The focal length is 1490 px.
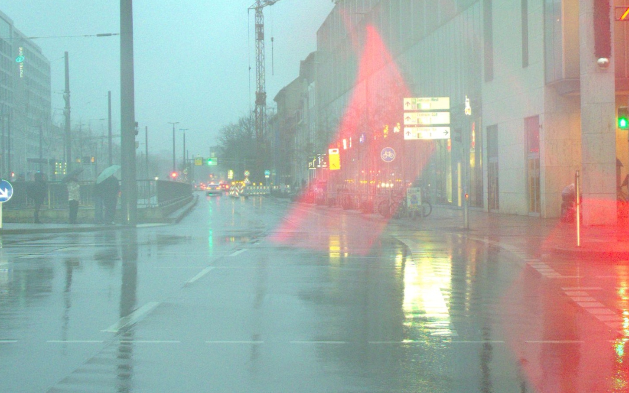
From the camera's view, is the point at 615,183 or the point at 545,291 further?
the point at 545,291

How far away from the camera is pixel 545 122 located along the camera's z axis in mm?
56456

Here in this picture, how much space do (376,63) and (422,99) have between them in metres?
2.25

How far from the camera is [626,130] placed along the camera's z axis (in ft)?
148

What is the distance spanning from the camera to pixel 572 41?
49.0m

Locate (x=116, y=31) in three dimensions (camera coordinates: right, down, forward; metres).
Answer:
(-5.29, -4.38, 39.58)

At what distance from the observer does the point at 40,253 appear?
39485 millimetres

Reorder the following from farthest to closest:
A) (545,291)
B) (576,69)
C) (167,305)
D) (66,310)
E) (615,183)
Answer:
(545,291) > (576,69) > (615,183) > (66,310) > (167,305)

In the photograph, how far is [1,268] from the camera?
39.3 meters

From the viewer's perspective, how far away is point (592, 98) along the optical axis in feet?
167

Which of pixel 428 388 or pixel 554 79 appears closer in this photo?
pixel 554 79

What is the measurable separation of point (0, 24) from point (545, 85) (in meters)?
21.4

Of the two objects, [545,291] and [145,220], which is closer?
[145,220]

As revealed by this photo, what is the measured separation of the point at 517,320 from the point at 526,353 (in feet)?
4.40

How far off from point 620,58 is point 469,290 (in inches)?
568

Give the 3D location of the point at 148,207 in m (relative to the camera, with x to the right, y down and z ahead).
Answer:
(-5.11, 0.34, 45.52)

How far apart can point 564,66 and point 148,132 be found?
18.2 meters

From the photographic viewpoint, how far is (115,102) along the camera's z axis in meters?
39.8

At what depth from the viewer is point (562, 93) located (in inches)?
2005

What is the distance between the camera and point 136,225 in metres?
42.7

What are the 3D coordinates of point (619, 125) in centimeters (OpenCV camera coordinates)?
(923, -213, 4509)

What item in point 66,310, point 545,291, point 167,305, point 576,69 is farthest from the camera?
point 545,291

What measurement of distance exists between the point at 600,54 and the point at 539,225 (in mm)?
5511
